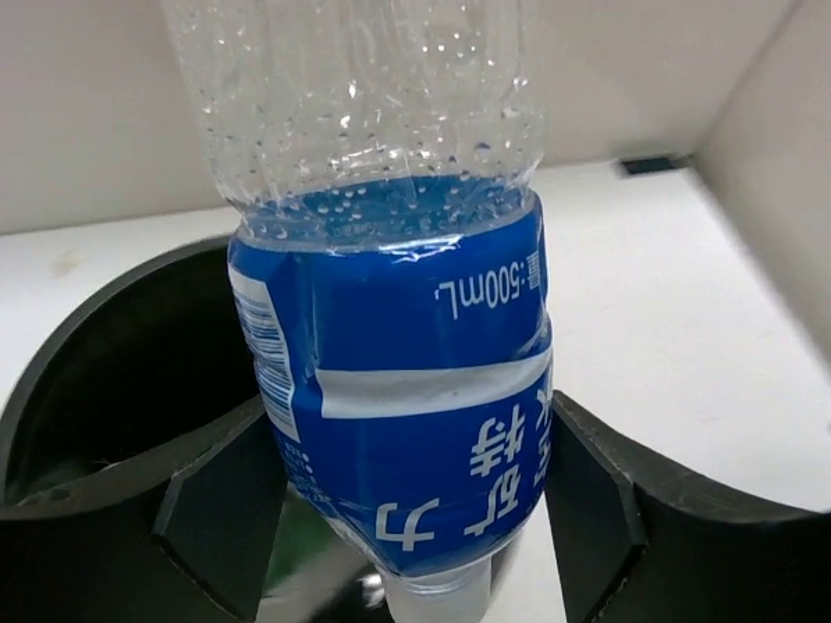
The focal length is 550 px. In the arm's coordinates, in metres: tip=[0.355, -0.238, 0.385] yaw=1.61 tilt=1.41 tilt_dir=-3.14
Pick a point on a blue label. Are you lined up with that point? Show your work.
Blue label: pixel (397, 376)
Where the gripper would land, going straight down: (415, 400)
Error right in the image ≈ -0.011 m
Error up in the image ≈ -0.021 m (as if seen from straight overhead; perspective puts the point's pixel above the landing spot)
Image right, in the arm's axes = (cos(yaw), sin(yaw)) = (cos(1.61), sin(1.61)) = (-0.039, 0.999)
Image up, in the arm's axes = (-sin(yaw), cos(yaw)) = (-0.999, -0.039)
Move = error right * image right + error up * image up = -0.011 * (-0.039, 0.999) + (-0.021) * (-0.999, -0.039) = (0.021, -0.010) m
New position = tip + move = (0.355, -0.238) + (0.021, -0.010) = (0.376, -0.248) m
Distance to move = sqrt(0.021^2 + (-0.010)^2) = 0.023 m
Lined up (within 0.02 m)? 0.023 >= 0.02, so no
